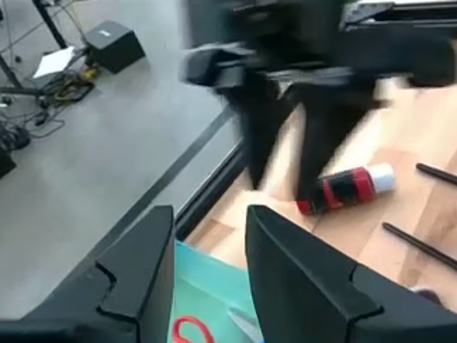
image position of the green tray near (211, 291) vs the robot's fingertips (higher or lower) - Lower.
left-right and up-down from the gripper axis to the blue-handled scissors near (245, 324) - 6 cm right, 24 cm down.
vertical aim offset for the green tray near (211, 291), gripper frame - 24 cm down.
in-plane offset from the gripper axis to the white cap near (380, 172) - 20 cm right, 13 cm down.
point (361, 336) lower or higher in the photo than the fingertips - Lower.
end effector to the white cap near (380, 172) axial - 32 cm.
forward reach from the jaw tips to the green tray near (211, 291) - 28 cm.
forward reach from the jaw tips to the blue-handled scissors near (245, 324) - 23 cm.
